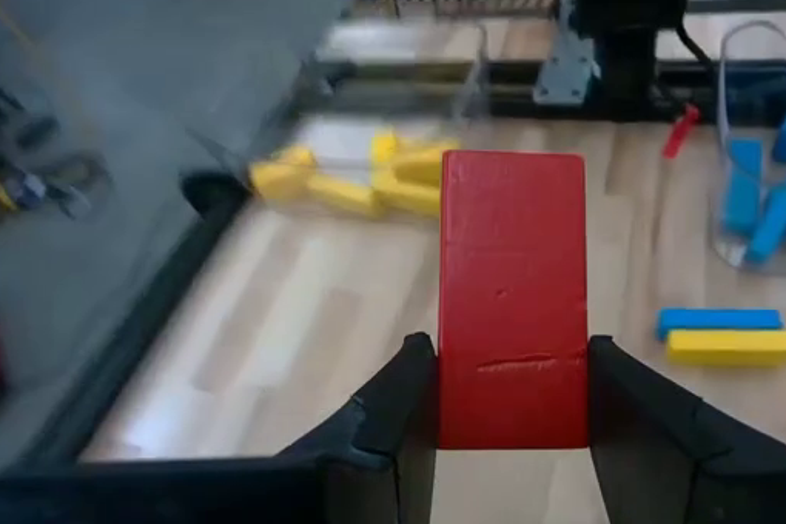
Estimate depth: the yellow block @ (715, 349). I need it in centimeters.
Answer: 32.4 centimeters
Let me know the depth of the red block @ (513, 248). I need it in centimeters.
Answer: 9.9 centimeters
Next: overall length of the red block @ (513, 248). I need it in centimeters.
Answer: 5.8 centimeters
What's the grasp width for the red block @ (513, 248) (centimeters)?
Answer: 2.8 centimeters
